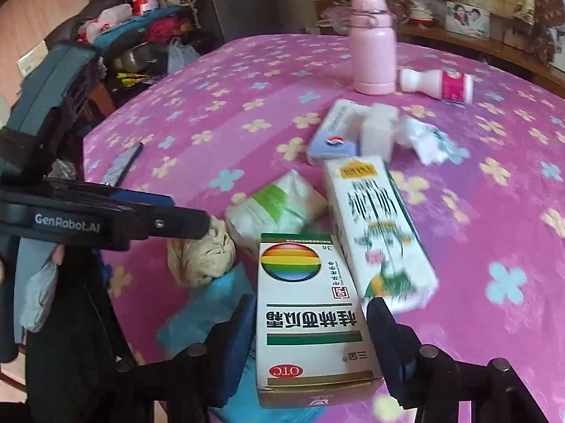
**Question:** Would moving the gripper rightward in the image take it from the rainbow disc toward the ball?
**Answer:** No

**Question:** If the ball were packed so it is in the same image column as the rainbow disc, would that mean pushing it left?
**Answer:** No

